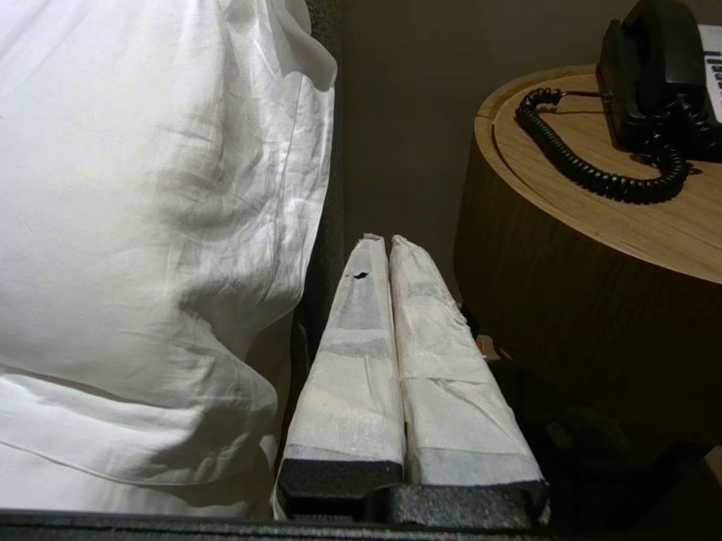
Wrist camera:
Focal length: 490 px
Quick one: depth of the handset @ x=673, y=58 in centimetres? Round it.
42 centimeters
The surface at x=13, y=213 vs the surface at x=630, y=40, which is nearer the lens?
the surface at x=13, y=213
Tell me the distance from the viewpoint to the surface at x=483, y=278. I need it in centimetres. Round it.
45 centimeters
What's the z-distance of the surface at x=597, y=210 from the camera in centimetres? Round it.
36 centimeters
